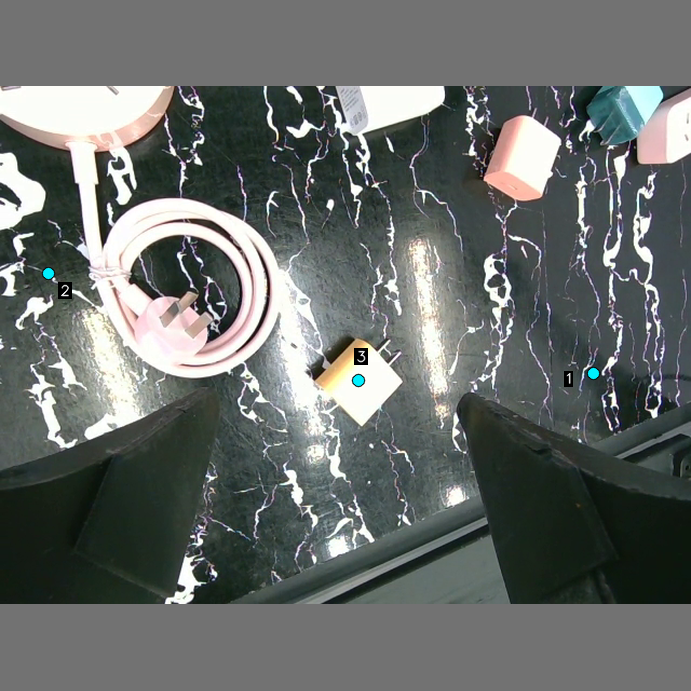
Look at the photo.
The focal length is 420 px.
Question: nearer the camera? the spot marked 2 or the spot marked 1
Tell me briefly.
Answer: It looks like the spot marked 2 is nearer.

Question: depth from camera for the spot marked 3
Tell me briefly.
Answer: Maybe 276 mm.

